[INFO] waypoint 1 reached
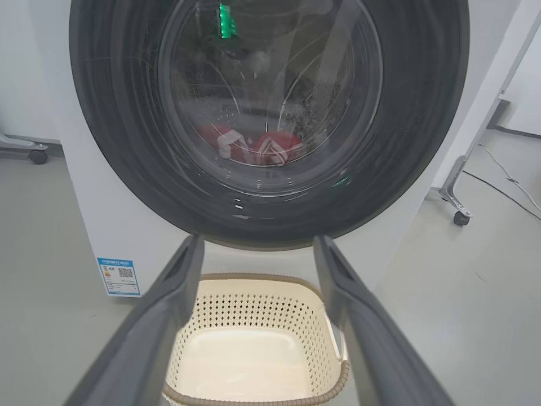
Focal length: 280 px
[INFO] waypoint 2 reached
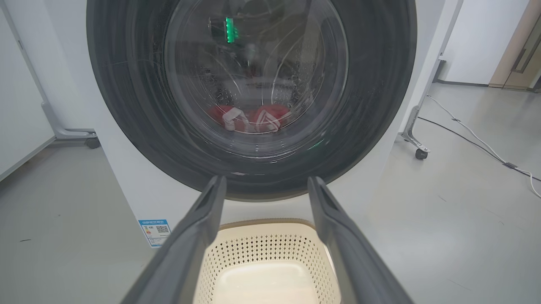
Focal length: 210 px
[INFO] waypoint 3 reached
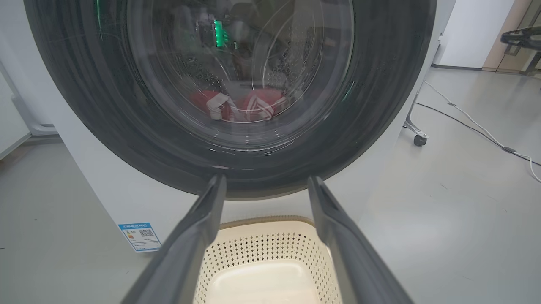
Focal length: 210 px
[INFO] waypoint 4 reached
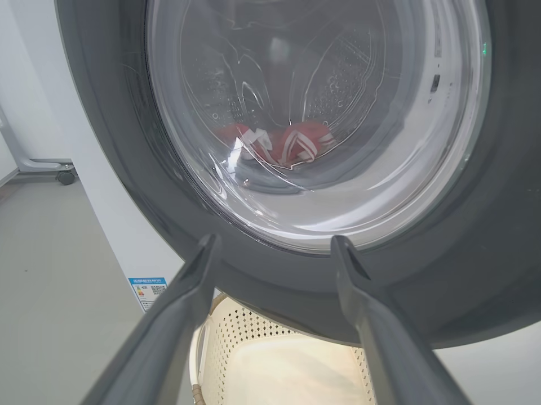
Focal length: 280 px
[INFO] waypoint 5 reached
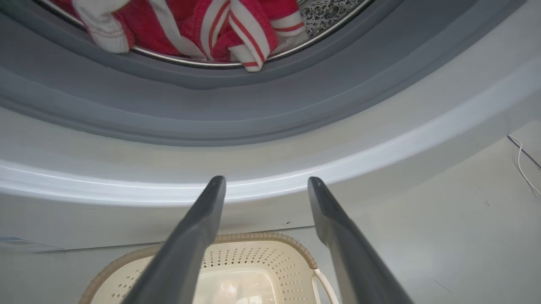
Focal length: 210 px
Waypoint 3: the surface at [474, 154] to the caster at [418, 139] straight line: 28.3 cm.
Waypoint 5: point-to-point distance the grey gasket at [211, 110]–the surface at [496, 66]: 20.4 cm.
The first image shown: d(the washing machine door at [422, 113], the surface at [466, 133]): 91.4 cm.
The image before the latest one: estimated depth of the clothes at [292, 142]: 44.2 cm.
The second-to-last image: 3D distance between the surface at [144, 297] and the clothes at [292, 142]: 39.6 cm.
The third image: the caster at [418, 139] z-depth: 101.5 cm.
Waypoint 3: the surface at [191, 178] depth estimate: 33.7 cm.
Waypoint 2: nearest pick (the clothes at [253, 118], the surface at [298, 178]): The surface at [298, 178].
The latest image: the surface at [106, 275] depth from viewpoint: 21.8 cm.
